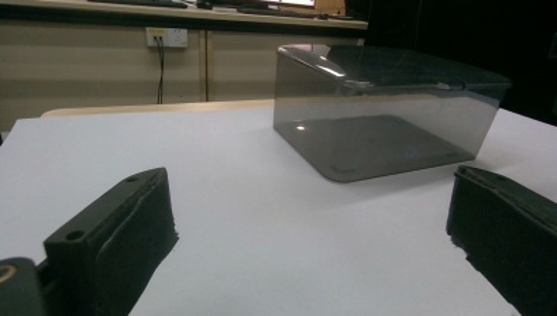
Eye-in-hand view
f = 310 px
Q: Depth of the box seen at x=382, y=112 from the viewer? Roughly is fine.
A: 11 inches
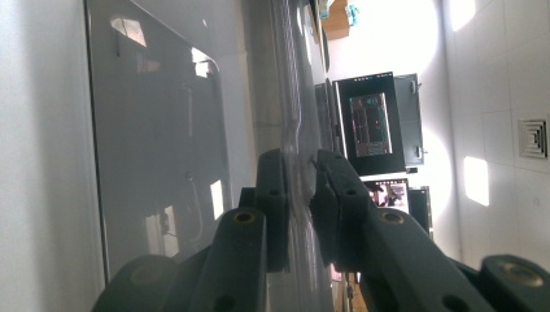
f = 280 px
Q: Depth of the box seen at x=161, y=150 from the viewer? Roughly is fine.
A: 7 inches
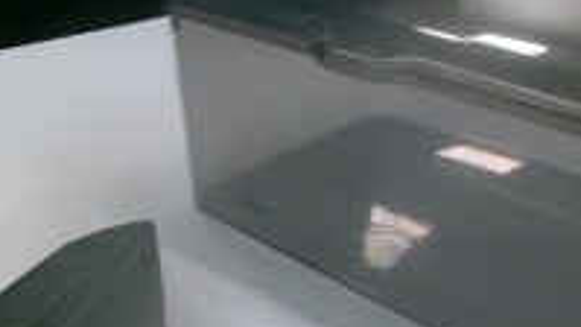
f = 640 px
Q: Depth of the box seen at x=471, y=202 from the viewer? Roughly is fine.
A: 8 inches
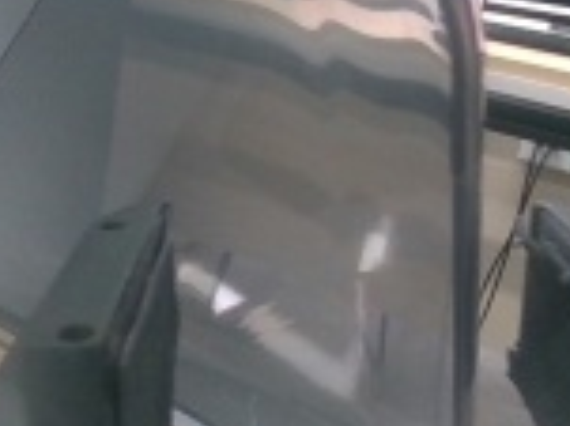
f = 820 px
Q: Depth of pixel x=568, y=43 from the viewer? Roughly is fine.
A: 58 inches
